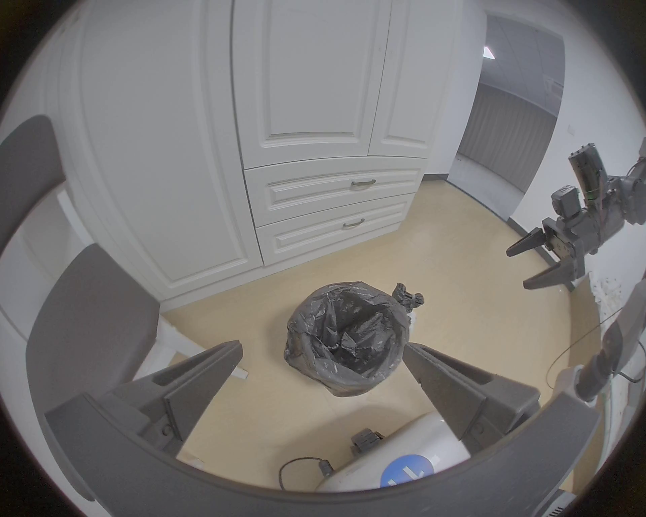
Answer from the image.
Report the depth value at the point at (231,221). 45.9cm
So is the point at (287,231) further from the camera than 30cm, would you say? yes
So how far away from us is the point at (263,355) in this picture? 50.2cm
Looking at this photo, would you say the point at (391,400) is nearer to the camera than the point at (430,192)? yes
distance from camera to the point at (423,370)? 6.4cm
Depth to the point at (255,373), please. 46.0cm
